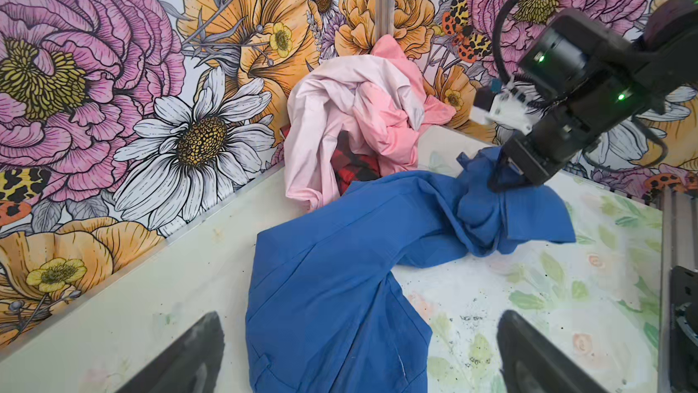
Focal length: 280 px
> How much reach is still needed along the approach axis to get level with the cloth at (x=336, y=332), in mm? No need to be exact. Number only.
182
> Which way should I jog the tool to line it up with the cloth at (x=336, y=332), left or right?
left
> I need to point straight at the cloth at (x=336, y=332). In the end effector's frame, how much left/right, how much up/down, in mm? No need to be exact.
left: 31 and down: 259
